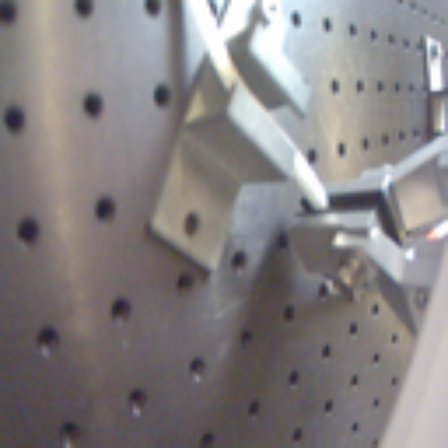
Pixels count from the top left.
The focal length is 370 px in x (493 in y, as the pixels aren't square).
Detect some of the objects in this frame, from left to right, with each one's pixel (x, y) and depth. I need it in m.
- silver metal bracket: [229, 138], 0.107 m
- silver metal bracket: [432, 50], 0.243 m

